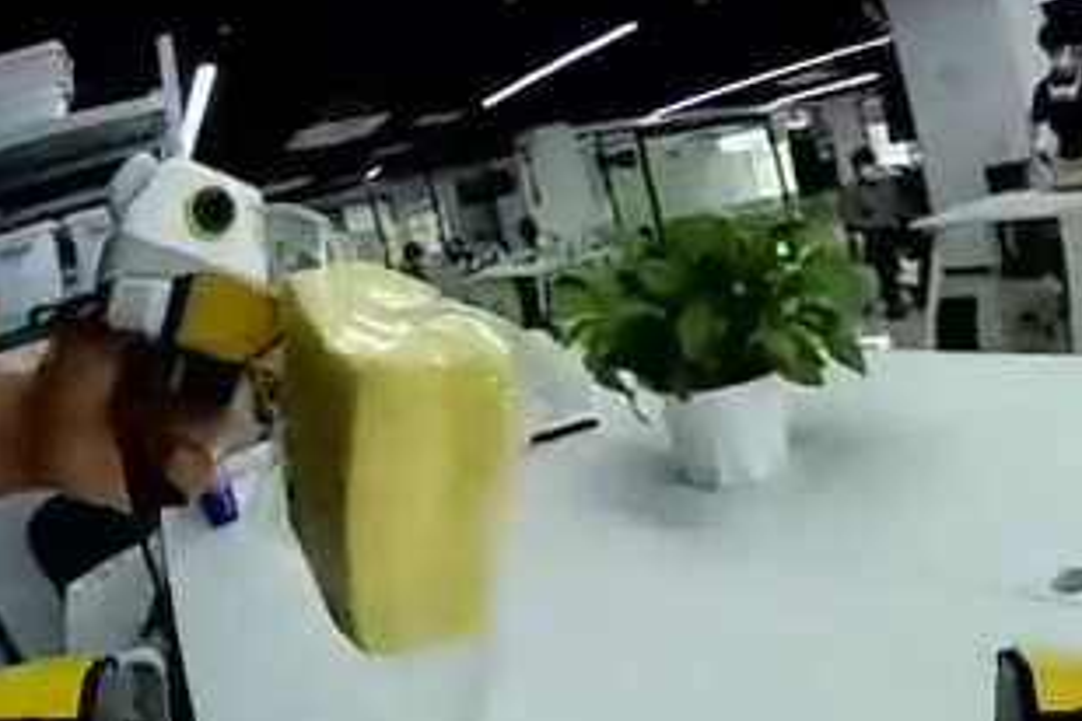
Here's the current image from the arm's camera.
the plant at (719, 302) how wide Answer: My estimate is 18.7 cm.
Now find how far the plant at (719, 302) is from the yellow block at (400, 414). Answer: Looks like 65.5 cm.
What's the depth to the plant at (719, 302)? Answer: Maybe 76.7 cm.
